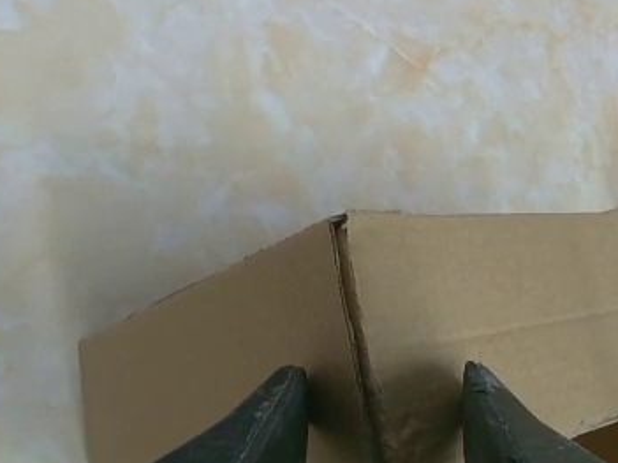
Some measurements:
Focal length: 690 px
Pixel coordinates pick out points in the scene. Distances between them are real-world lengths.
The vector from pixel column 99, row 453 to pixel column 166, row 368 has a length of 8 cm.
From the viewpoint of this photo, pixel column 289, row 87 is 37 cm away.
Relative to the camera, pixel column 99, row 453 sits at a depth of 26 cm.
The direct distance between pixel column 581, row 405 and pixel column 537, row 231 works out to 5 cm.
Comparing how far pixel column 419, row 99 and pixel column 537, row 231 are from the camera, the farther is pixel column 419, row 99.
